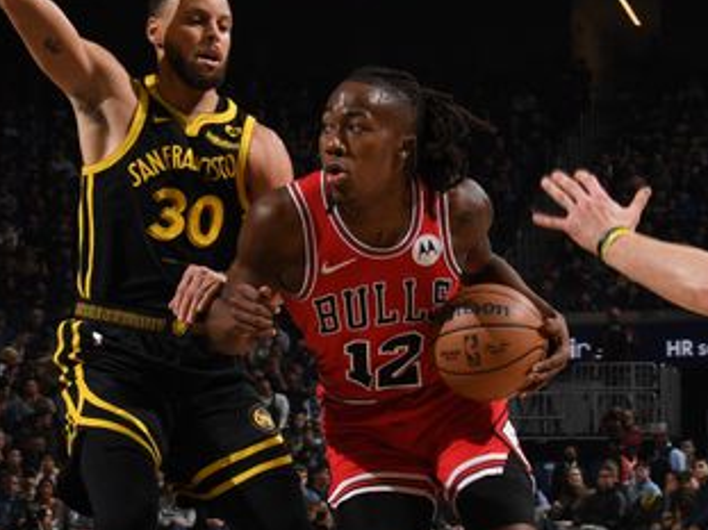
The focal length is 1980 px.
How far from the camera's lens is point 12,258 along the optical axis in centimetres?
2682

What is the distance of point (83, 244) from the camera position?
5638 millimetres

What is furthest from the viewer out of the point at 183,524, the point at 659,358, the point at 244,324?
the point at 659,358

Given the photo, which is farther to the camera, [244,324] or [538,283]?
[538,283]

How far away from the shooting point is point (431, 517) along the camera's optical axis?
18.1 feet

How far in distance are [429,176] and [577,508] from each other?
15728mm

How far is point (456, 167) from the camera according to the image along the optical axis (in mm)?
5501

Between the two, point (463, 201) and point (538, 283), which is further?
point (538, 283)

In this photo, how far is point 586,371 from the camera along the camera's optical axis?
85.6 feet

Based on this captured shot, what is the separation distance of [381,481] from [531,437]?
67.5ft

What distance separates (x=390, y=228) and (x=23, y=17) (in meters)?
1.16

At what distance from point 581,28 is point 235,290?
31.2 meters

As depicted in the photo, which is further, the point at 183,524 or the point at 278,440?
the point at 183,524

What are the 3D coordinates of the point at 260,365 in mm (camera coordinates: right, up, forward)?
(-1109, -1191, 23529)

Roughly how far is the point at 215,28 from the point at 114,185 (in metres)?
0.54

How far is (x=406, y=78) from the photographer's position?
5445 mm

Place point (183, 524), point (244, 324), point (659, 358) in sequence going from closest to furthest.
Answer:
point (244, 324) → point (183, 524) → point (659, 358)

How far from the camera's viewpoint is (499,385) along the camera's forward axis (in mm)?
5221

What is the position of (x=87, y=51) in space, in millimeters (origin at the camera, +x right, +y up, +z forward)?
(-749, 602, 5578)

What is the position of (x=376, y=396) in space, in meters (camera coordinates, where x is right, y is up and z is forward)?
(0.06, -0.36, 5.42)

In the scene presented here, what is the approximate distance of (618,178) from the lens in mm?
30789

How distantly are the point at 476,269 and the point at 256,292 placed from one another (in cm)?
70

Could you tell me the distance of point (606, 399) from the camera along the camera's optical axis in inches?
1015
